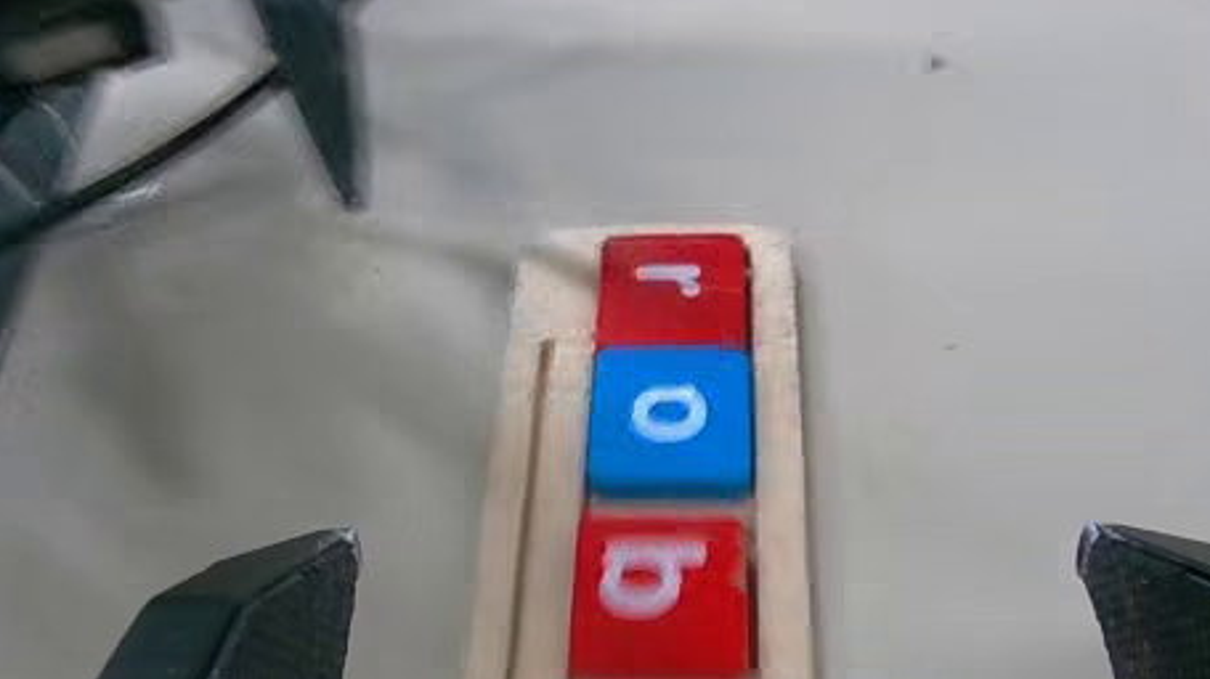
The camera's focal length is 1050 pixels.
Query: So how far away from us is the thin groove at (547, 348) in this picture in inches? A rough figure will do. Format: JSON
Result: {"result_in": 9}
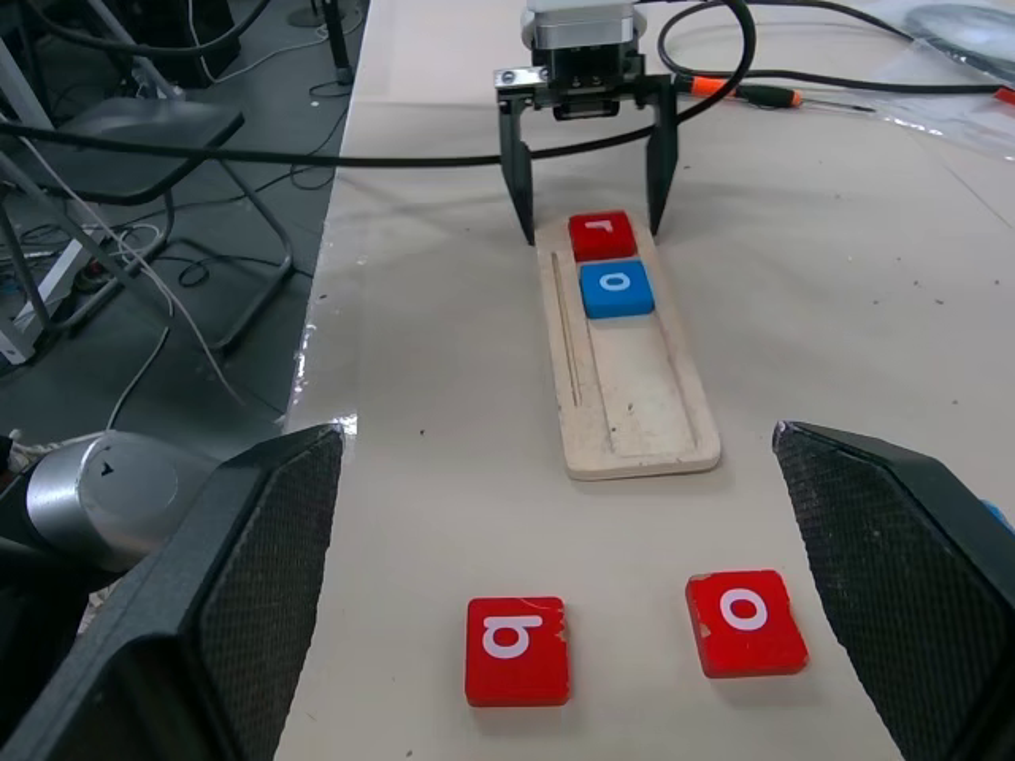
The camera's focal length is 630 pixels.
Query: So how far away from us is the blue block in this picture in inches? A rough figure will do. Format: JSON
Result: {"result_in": 12}
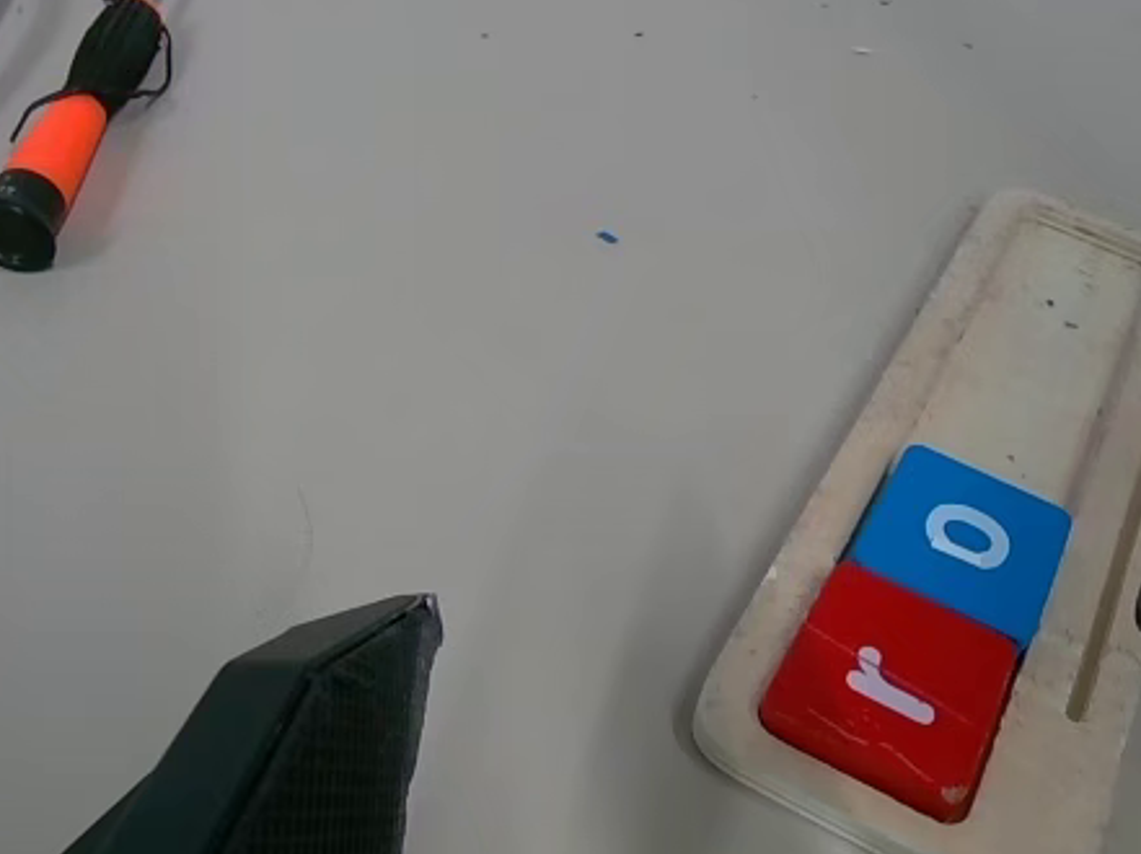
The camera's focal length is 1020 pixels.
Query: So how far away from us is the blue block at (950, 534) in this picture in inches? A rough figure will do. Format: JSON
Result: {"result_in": 7}
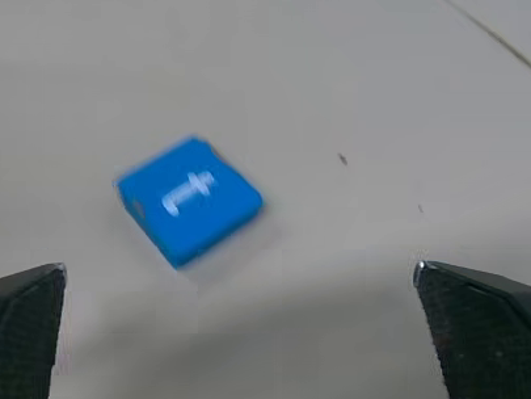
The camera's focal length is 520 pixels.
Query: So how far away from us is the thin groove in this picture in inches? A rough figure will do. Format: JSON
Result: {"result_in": 7}
